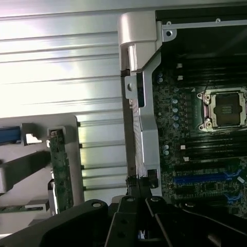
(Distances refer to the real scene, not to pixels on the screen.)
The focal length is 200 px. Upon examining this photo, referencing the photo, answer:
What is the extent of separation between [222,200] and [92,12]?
1.337 ft

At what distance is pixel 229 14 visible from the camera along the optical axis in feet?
0.659

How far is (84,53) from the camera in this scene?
366 millimetres

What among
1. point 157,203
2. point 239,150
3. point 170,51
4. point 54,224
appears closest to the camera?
point 54,224

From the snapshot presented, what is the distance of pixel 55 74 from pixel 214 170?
1.092 feet

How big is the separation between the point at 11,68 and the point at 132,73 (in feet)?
0.869

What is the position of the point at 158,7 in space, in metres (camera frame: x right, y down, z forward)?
(0.063, -0.205, 0.358)

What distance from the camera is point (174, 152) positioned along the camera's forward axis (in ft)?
1.152

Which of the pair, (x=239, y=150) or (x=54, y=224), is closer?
(x=54, y=224)

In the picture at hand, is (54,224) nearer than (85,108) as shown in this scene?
Yes

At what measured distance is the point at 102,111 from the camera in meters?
0.369

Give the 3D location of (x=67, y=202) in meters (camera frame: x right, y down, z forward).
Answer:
(-0.090, 0.126, 0.325)

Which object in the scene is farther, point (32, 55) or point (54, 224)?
point (32, 55)

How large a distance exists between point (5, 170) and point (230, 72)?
1.213 feet

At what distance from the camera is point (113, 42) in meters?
0.364

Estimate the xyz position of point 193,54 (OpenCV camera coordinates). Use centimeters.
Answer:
(11.5, -11.4, 33.1)

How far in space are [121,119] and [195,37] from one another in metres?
0.183

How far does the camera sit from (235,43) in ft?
0.943

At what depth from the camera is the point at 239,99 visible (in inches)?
13.63

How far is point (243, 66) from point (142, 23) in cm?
23.9

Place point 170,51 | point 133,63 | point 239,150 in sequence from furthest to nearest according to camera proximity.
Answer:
1. point 239,150
2. point 170,51
3. point 133,63

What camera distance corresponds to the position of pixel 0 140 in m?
0.279

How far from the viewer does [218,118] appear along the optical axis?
348mm
